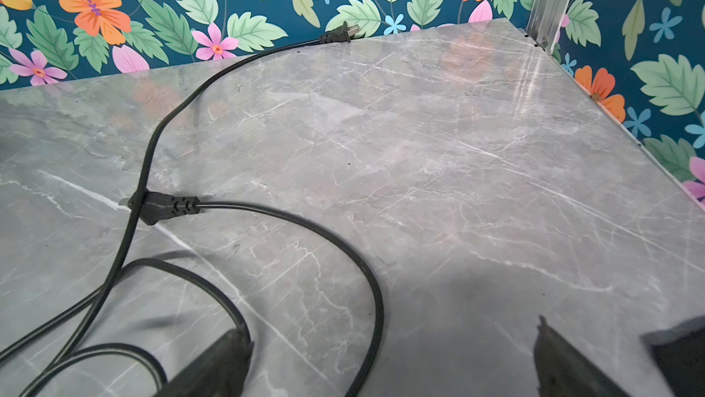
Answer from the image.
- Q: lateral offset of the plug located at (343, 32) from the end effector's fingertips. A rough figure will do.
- 6 centimetres left
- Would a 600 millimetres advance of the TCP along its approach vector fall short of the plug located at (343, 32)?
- No
